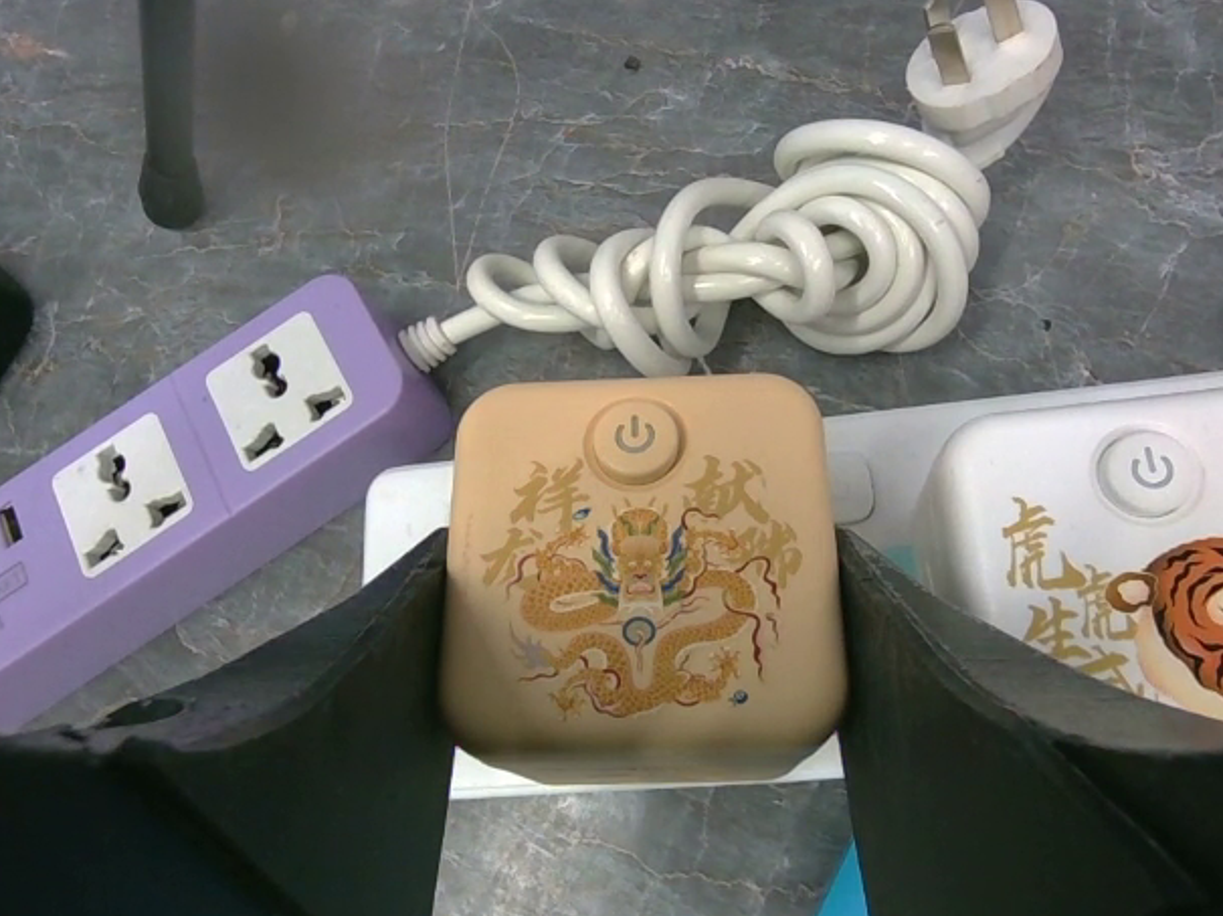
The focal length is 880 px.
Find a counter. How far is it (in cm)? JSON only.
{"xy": [1221, 203], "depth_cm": 23.0}
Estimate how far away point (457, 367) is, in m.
0.256
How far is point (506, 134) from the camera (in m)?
0.279
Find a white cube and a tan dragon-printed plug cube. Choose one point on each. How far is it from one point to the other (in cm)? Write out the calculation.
White cube: at (1163, 569), depth: about 12.3 cm
Tan dragon-printed plug cube: at (643, 546), depth: about 12.2 cm
Gap across the image: about 7.4 cm
Depth gap = 12.3 - 12.2 = 0.1 cm
Straight-line distance = sqrt(gap across the image^2 + depth gap^2) = sqrt(7.4^2 + 0.1^2) = 7.4 cm
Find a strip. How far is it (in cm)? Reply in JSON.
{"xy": [146, 496], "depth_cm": 22.6}
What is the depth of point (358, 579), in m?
0.241
